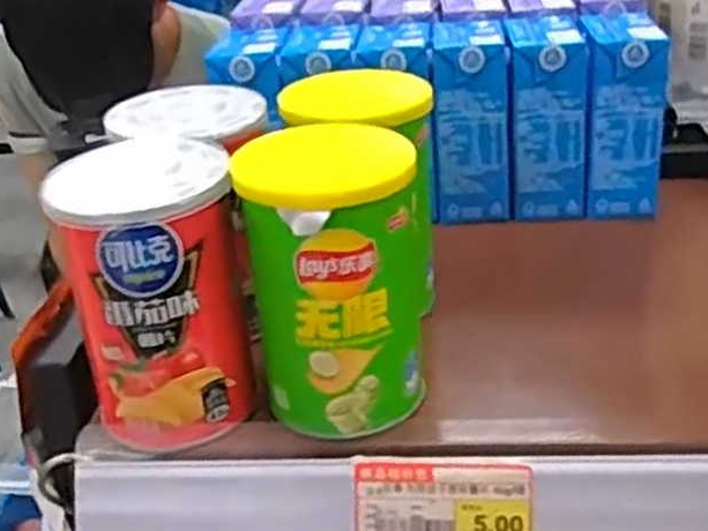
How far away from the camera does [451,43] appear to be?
523 millimetres

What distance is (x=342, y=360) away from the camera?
358mm

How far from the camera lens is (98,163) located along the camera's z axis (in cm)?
35.6

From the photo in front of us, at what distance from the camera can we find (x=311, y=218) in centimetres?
32.7

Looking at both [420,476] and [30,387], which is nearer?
[420,476]

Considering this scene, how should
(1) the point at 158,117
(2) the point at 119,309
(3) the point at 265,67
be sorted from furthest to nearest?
(3) the point at 265,67
(1) the point at 158,117
(2) the point at 119,309

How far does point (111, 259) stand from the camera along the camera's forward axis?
1.107 ft

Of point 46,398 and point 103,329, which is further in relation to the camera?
point 46,398

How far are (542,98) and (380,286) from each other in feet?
0.714

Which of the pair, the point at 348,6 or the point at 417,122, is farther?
the point at 348,6

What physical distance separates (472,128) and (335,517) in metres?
0.252

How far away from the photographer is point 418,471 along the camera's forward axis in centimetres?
36.2

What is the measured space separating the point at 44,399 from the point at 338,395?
149 millimetres

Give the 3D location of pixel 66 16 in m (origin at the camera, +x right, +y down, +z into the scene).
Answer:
(-0.288, -0.249, 0.942)

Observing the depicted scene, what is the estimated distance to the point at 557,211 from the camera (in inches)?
21.46

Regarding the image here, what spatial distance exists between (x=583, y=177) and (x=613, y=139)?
28 millimetres

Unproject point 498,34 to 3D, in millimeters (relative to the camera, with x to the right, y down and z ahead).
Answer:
(82, -132, 526)

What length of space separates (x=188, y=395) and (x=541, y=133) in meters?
0.267

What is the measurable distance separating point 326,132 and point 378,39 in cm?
19.0

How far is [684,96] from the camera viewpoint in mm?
659

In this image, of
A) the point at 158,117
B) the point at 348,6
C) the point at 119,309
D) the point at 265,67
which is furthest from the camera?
the point at 348,6

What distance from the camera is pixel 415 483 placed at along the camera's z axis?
36.2cm

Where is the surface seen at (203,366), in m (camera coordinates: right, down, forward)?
(-0.059, 0.040, 0.366)
